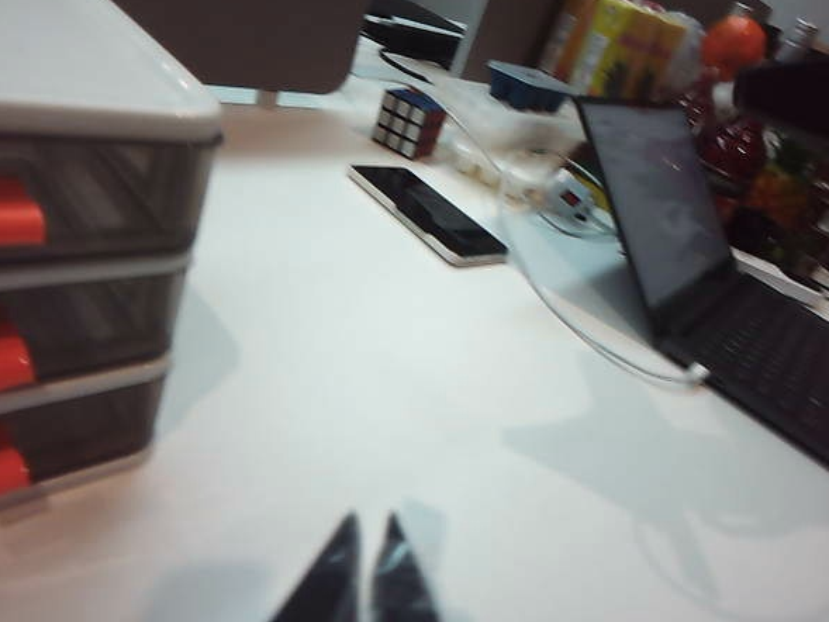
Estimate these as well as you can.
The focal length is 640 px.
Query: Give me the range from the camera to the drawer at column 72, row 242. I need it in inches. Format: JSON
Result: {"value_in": 7.8}
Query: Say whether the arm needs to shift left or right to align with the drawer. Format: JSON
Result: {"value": "left"}
